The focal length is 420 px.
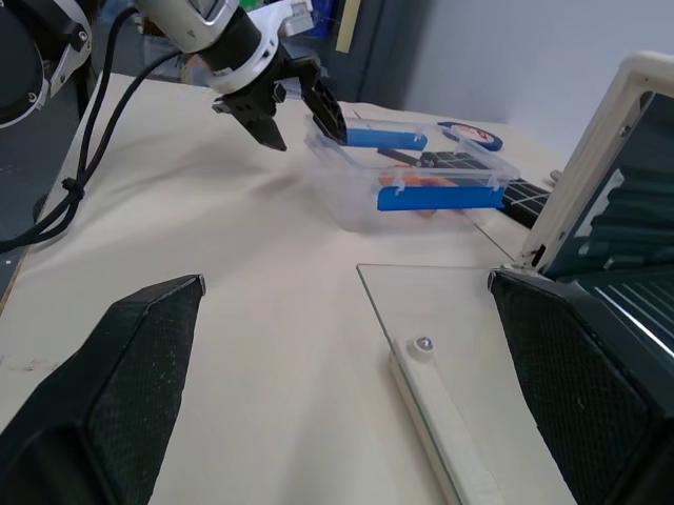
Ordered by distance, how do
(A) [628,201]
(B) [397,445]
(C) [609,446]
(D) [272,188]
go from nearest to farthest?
1. (C) [609,446]
2. (B) [397,445]
3. (A) [628,201]
4. (D) [272,188]

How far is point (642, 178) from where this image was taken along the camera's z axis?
29.7cm

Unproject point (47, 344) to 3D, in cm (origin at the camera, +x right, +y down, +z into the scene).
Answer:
(-15.3, 5.1, 22.4)

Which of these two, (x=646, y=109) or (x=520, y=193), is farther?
(x=520, y=193)

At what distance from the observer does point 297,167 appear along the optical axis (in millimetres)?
478

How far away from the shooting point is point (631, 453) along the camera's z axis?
0.190ft

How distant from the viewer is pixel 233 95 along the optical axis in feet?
1.15

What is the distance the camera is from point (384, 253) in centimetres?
37.0

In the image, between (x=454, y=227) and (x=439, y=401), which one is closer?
(x=439, y=401)

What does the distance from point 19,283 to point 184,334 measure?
23.0 cm

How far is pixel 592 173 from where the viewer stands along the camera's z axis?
28.9cm

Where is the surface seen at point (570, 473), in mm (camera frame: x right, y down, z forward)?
(41, 38, 70)

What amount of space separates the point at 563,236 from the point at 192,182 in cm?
33.2

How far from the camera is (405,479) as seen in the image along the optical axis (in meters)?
0.20

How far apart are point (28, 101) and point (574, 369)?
0.29 metres

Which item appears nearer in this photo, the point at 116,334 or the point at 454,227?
the point at 116,334

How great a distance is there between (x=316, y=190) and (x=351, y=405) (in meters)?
0.26

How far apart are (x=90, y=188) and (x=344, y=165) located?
22.3cm

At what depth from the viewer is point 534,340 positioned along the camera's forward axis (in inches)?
3.22

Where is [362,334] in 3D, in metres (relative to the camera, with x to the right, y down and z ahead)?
(0.021, 0.055, 0.274)

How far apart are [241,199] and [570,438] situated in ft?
1.19

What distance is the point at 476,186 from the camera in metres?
0.40

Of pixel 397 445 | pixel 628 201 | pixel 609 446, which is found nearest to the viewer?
pixel 609 446
